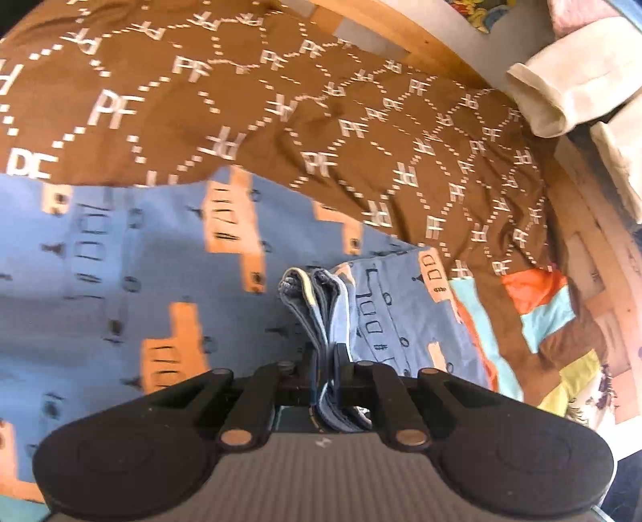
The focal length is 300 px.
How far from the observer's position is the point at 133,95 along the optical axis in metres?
0.14

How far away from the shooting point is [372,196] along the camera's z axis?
28.4 cm

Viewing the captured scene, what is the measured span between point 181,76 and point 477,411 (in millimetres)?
264

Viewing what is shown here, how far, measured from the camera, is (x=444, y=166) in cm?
34.8

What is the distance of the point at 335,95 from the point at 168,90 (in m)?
0.24

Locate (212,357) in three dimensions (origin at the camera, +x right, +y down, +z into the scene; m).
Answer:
(-0.066, 0.046, 0.163)

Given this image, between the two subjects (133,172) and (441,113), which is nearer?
(133,172)

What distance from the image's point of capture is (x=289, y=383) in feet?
0.29

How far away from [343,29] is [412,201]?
32.4cm

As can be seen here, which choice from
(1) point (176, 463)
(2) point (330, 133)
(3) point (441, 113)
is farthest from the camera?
(3) point (441, 113)

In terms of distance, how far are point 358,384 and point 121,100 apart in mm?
219

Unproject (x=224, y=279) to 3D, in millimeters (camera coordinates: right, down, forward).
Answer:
(-64, 0, 185)

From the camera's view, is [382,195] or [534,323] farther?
[534,323]

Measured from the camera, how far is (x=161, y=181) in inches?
7.22

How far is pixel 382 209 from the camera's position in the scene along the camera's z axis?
0.948 ft

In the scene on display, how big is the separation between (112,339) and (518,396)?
403 mm

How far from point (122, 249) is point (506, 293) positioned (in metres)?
0.44

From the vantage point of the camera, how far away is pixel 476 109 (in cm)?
41.0

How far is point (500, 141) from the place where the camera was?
1.372ft

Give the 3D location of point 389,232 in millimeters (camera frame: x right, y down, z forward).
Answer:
(64, -46, 288)

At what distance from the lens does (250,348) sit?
179 millimetres

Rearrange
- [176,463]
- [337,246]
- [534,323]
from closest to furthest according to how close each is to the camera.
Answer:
[176,463], [337,246], [534,323]
